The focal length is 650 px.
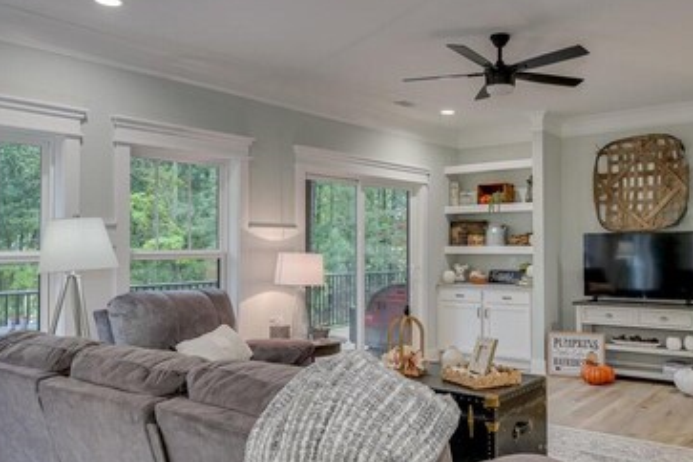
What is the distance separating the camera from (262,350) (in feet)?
14.4

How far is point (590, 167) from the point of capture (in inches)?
254

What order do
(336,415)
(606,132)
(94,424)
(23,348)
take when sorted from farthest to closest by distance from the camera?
(606,132) → (23,348) → (94,424) → (336,415)

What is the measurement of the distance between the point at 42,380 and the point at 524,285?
5.10 meters

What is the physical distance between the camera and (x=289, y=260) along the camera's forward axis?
5.18 m

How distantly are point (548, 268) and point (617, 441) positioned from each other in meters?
2.60

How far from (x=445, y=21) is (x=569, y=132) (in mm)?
3246

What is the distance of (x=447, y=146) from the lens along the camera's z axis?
7.37 meters

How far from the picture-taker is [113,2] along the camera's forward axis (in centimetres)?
377

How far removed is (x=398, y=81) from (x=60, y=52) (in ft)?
7.70

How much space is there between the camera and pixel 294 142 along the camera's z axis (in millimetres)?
5668

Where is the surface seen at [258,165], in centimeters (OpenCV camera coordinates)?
(-68, -53, 539)

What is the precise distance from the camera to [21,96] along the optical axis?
4126 mm

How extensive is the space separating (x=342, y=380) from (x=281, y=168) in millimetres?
4166

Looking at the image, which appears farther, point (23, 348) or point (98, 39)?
point (98, 39)

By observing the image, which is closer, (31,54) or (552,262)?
(31,54)

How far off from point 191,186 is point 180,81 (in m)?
0.77

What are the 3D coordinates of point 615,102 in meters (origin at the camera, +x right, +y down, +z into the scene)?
(2.50, -1.20, 5.73)

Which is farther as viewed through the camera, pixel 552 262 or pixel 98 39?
pixel 552 262

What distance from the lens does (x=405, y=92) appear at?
5.60m

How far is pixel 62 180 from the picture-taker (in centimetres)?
430

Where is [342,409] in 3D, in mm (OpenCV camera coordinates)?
(-3, 392, 1443)

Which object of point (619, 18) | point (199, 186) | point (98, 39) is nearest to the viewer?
point (619, 18)
